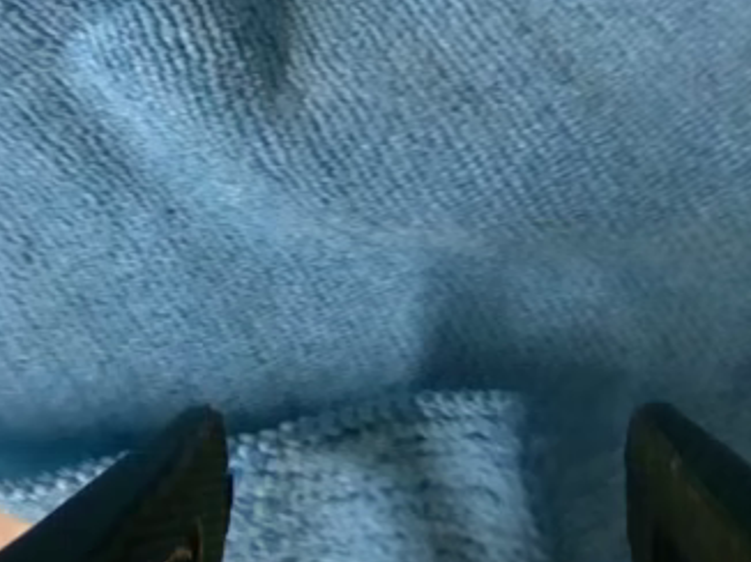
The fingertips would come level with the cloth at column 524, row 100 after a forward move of 5.0 centimeters.
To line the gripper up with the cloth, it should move 1.8 centimeters right and 3.2 centimeters up.
